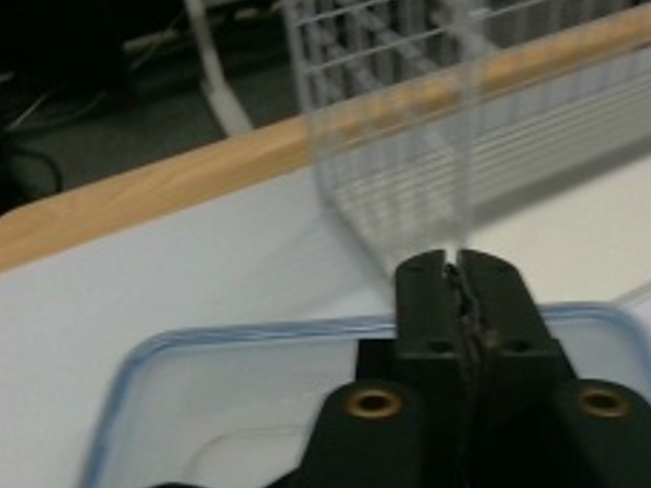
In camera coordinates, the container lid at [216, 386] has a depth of 31 cm.
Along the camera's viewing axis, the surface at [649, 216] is 33 cm out.
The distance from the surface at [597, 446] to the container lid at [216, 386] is 26 cm.
